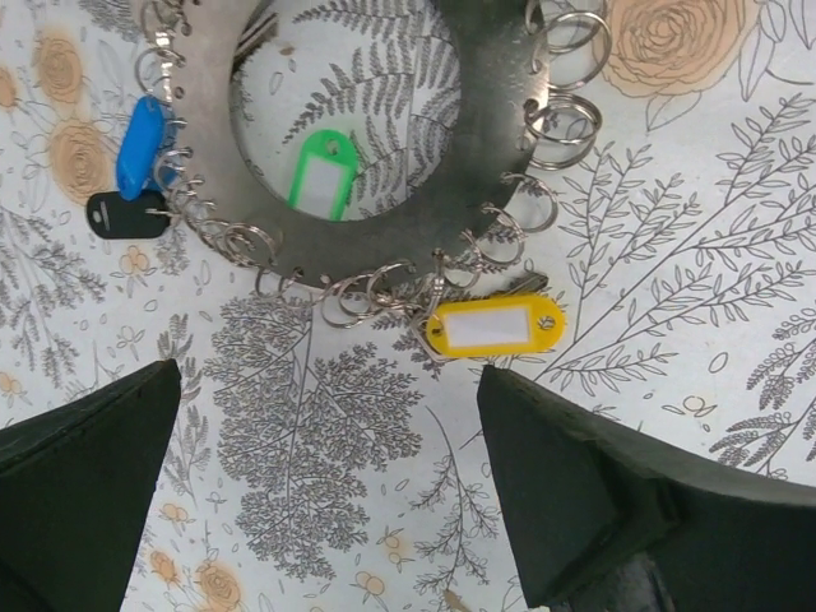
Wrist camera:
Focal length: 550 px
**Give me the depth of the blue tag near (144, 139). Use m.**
0.221m.

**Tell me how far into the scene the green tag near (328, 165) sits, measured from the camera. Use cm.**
20.7cm.

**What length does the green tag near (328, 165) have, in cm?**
3.2cm.

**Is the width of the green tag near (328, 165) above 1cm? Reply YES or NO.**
YES.

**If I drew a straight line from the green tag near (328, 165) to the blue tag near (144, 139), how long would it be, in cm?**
7.7cm.

